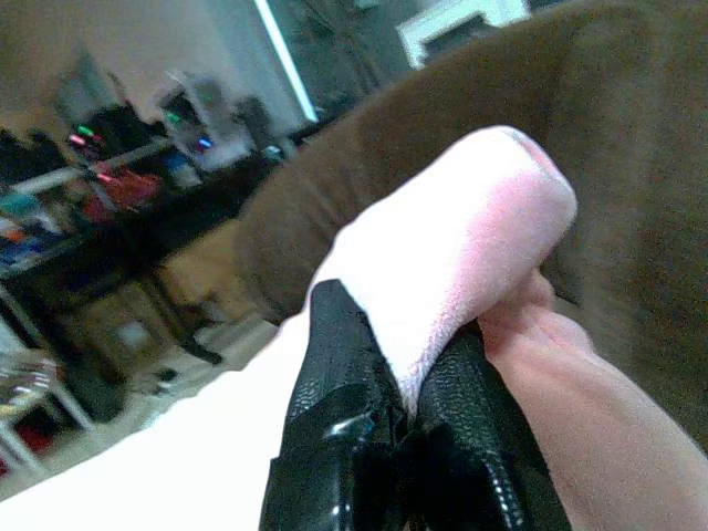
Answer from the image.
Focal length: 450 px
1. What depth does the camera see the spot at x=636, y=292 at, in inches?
Roughly 11.9 inches
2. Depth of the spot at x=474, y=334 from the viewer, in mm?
Roughly 72 millimetres
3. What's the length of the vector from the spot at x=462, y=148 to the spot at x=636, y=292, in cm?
Roughly 27.3 centimetres
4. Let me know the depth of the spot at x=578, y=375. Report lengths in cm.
Roughly 9.5 centimetres
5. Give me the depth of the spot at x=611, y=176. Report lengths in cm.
Roughly 33.1 centimetres
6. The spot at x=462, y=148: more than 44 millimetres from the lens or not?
Yes
